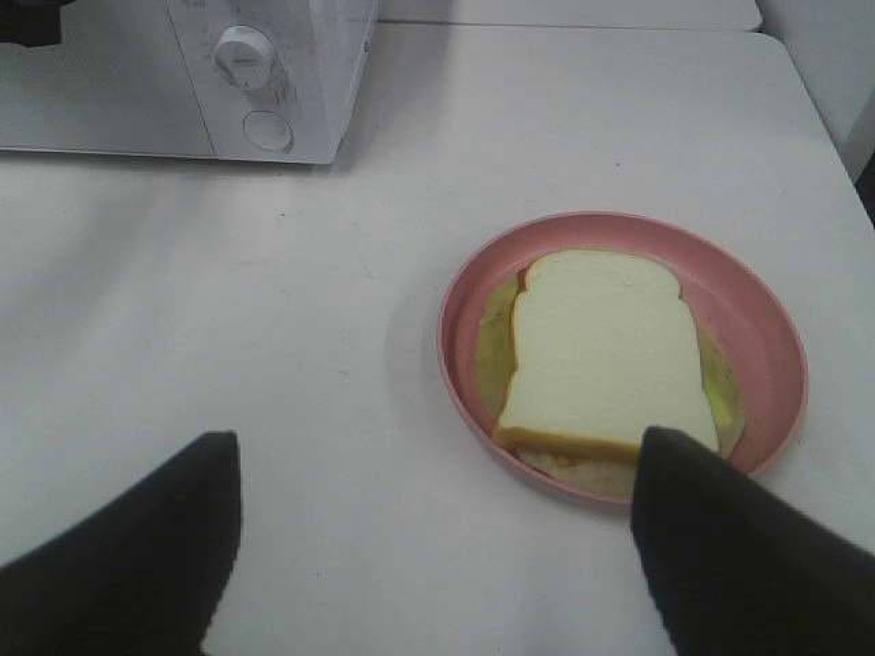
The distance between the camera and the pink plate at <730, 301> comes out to 44 cm.
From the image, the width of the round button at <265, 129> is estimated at 3 cm.
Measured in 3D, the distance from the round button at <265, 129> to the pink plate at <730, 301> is 34 cm.
